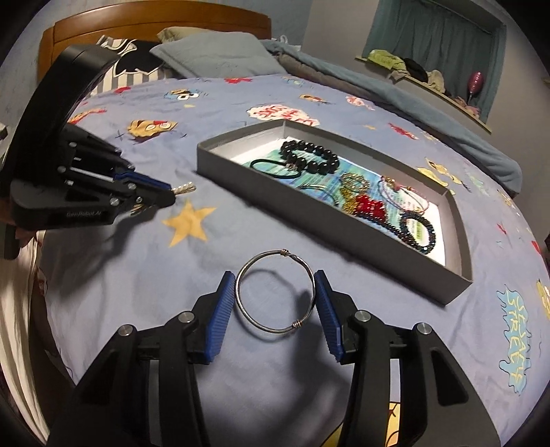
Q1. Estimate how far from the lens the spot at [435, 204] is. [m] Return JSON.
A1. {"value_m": 0.248}

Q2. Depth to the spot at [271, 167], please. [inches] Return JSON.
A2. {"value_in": 10.0}

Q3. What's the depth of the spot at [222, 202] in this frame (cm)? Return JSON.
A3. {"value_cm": 18.9}

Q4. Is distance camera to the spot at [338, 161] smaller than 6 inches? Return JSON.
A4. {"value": false}

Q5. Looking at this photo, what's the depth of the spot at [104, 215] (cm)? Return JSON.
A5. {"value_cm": 11.1}

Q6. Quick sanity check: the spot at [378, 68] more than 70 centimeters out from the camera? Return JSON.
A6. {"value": true}

